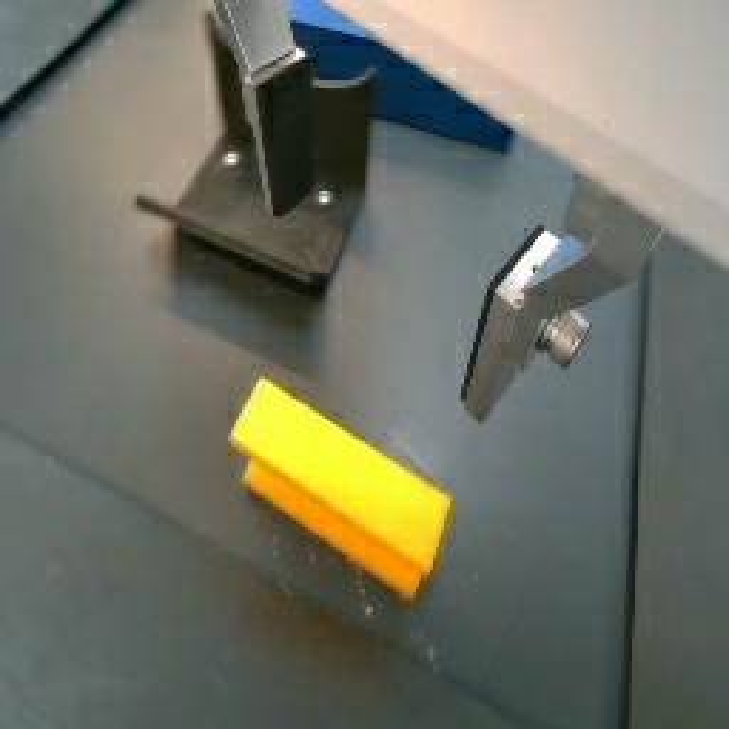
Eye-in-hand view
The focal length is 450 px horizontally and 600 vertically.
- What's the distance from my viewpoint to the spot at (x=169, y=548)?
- 21.0 cm
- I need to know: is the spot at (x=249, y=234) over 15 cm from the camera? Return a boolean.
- True
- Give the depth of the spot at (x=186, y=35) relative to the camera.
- 41.0 cm
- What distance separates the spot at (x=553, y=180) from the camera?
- 35.5 cm
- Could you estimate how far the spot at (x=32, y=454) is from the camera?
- 23.2 cm
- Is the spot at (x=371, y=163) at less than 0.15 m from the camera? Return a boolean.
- False
